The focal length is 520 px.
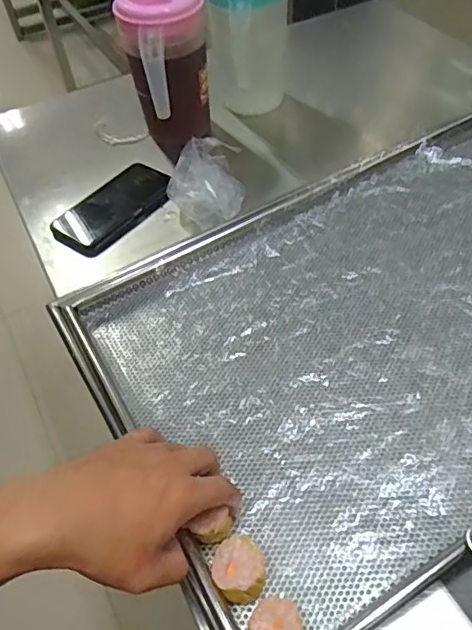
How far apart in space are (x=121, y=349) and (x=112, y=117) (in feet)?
4.766

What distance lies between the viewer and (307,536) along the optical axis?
1.281ft

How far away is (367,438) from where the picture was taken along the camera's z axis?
0.440m

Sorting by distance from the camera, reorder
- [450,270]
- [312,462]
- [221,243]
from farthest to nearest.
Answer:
1. [221,243]
2. [450,270]
3. [312,462]

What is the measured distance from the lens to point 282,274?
1.909ft

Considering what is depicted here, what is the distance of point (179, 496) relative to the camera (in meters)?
0.329

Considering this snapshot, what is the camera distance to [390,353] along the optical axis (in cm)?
49.8

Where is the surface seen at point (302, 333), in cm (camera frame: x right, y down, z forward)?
(6.7, 1.9, 52.7)

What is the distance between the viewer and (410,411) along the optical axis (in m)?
0.451

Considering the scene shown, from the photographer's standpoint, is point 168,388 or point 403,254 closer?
point 168,388

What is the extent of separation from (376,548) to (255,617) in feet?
0.347

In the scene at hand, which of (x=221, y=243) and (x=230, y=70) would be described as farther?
(x=230, y=70)

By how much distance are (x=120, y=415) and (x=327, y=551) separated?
215 mm

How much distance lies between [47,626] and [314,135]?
119.5 centimetres

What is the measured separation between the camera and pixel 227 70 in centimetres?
75.4

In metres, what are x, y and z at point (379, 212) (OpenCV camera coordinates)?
(0.171, -0.122, 0.626)

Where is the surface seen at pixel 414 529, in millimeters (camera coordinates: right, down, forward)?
(135, 162, 382)

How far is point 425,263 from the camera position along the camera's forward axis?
0.568m

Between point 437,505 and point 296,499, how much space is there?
0.359 feet

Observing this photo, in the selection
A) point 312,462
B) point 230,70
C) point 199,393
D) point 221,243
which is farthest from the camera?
point 230,70

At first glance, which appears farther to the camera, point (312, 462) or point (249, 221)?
point (249, 221)

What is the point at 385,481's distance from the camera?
41.1 cm

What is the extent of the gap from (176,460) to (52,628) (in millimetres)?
1092
